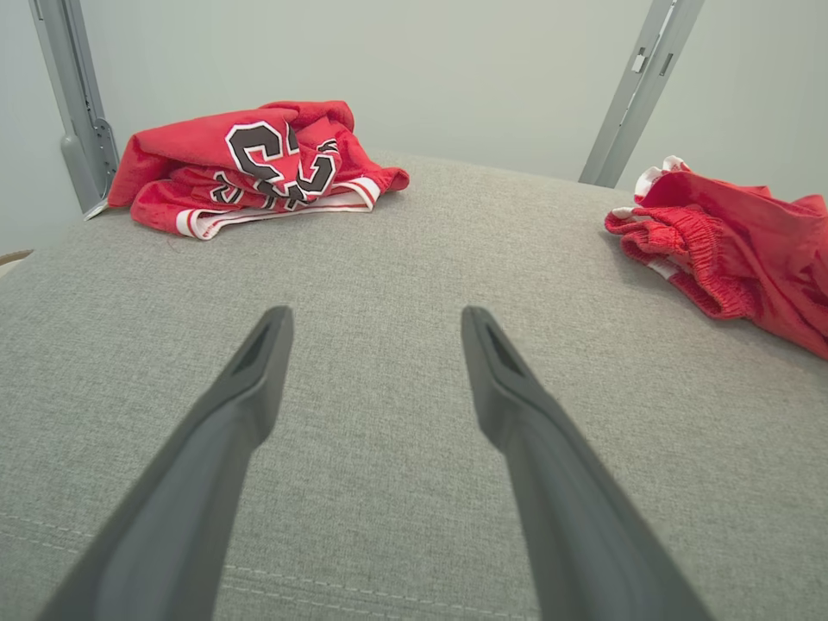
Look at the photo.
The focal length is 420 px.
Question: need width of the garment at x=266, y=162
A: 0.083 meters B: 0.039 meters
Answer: A

